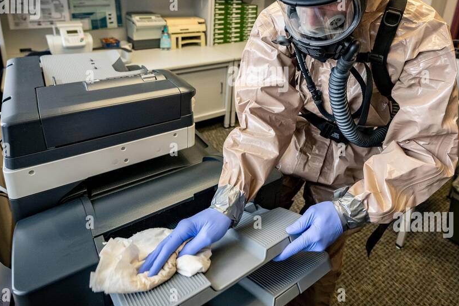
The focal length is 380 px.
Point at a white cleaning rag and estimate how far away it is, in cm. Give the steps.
Location: (132, 258)
Endpoints: (90, 274), (209, 254)
Size in pixels = sqrt((209 - 90)^2 + (274 - 254)^2) = 121 px
True size ≈ 23.2 cm
Depth = focal length * true size / size in pixels = 380 * 23.2 / 121 = 72.9 cm
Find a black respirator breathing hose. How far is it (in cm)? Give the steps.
Location: (344, 104)
Endpoints: (337, 59), (362, 147)
Size in pixels = sqrt((362 - 337)^2 + (147 - 59)^2) = 91 px
True size ≈ 25.2 cm
Depth = focal length * true size / size in pixels = 380 * 25.2 / 91 = 105.2 cm
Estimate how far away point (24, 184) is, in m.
0.847
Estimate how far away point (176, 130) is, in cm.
107.0
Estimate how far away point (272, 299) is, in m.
0.821
